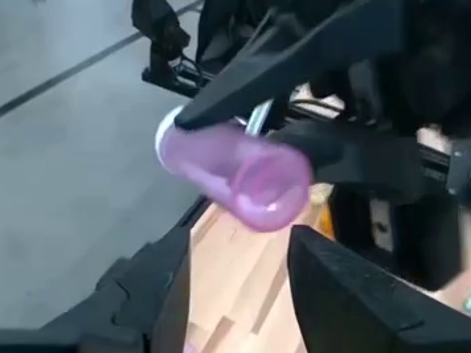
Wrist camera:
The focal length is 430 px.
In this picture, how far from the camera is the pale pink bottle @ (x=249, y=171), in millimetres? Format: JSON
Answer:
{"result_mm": 115}
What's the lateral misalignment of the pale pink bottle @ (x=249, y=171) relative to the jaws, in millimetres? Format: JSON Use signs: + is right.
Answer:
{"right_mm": 3}
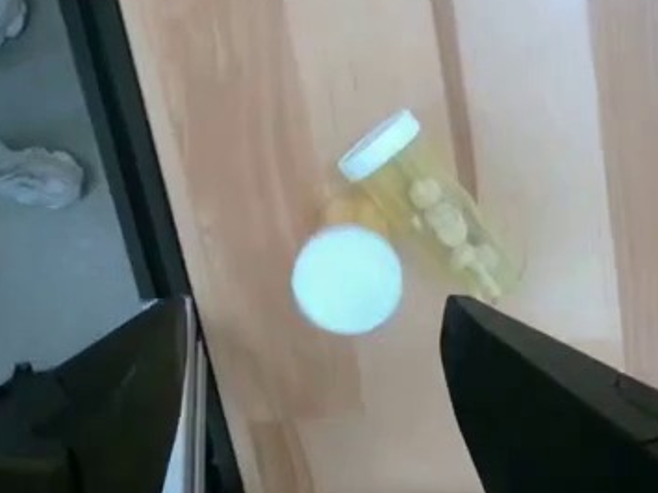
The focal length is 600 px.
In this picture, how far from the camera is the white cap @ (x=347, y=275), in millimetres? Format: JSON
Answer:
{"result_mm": 144}
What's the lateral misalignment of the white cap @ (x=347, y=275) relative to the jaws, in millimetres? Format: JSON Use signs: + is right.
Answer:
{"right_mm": 11}
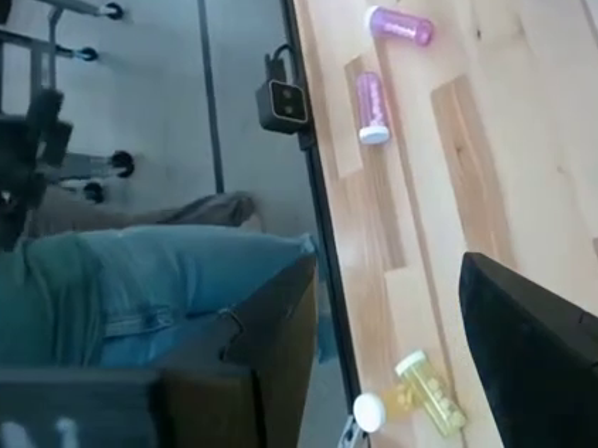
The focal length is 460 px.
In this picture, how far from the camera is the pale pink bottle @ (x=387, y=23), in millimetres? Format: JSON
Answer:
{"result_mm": 411}
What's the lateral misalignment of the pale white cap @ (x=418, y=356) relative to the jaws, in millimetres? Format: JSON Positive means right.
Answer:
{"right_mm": 48}
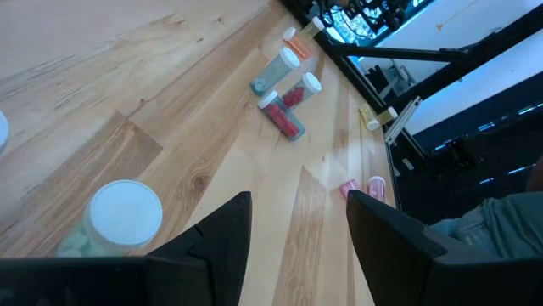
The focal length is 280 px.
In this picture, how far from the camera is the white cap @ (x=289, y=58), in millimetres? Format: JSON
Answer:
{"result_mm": 306}
